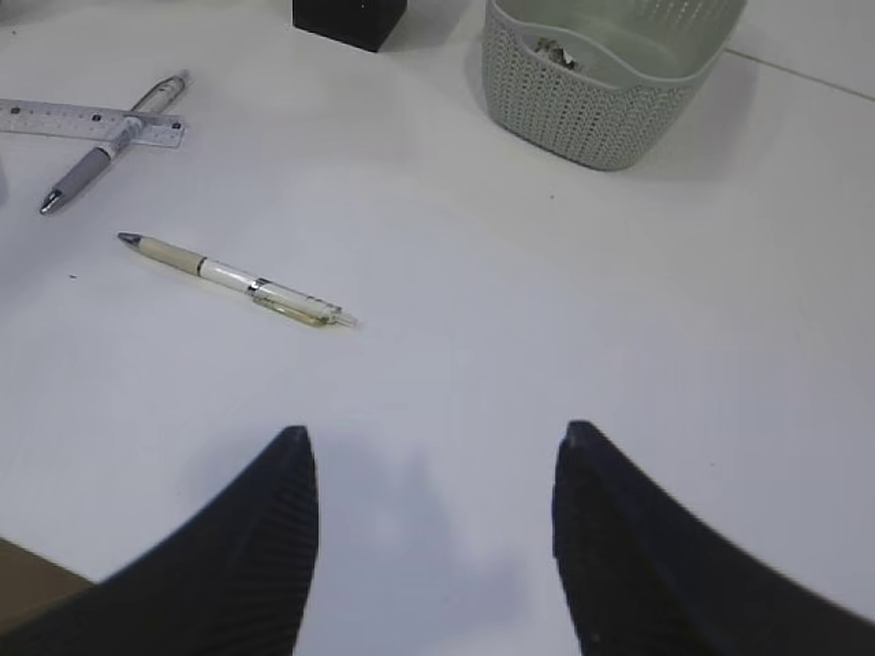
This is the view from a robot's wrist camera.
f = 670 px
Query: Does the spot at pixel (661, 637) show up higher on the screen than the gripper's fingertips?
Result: No.
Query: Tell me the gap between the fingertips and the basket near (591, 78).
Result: 0.354 meters.
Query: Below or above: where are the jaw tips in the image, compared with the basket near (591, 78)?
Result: Below.
